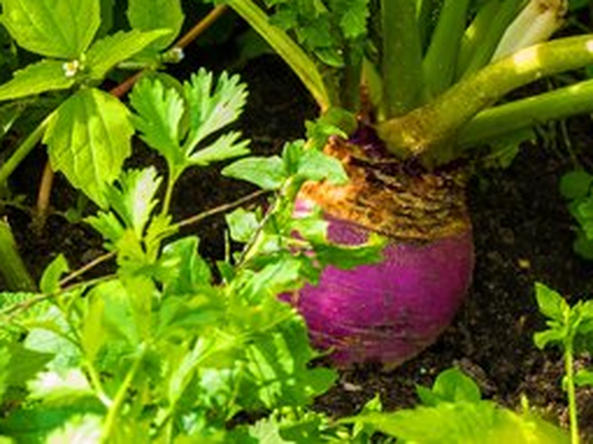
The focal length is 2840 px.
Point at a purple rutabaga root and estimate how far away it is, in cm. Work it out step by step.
Position in the image: (405, 261)
Opposite edges: (375, 361), (398, 161)
Span in the image = sqrt((398 - 375)**2 + (361 - 161)**2) = 201 px
Actual span ~ 10.9 cm
Distance = focal length * actual span / span in the image = 2840 * 10.9 / 201 = 154.0 cm
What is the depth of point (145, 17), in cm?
152.7
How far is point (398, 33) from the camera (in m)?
1.532
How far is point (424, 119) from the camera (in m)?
1.546
